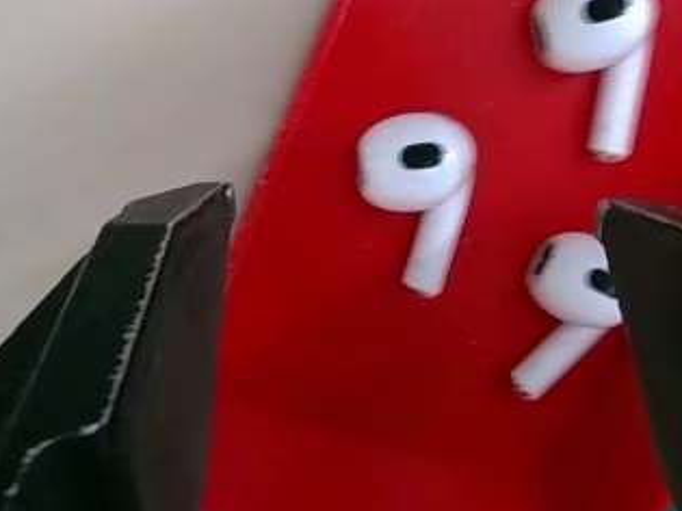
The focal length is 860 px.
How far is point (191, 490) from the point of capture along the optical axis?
0.261 ft

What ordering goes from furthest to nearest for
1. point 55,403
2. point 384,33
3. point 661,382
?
point 384,33, point 661,382, point 55,403

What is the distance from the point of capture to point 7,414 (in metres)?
0.064

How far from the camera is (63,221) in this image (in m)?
0.139

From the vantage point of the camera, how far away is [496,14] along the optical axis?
0.431ft

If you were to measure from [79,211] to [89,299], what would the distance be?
0.071m

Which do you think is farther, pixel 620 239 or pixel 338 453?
pixel 338 453

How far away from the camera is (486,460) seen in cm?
15.6

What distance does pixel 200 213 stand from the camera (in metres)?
0.087

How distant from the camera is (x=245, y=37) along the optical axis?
0.430 ft

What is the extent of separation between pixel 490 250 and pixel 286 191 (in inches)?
1.41

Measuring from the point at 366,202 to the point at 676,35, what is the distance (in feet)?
0.189

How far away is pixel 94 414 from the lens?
0.062 metres

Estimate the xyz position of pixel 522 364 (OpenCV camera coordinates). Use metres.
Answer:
(0.031, 0.019, 0.149)

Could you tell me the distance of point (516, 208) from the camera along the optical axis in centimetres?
14.3

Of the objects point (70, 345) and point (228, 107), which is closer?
point (70, 345)

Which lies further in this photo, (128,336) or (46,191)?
(46,191)

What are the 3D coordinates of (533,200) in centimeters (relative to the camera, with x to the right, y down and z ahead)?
(3.2, -0.9, 14.2)

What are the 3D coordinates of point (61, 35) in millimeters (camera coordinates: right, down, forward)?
(-43, -34, 129)

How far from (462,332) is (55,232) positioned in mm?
70

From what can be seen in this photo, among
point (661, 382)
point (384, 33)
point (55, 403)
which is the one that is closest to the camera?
point (55, 403)

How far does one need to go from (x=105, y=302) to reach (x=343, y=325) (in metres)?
0.078

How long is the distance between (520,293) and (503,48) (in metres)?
0.042
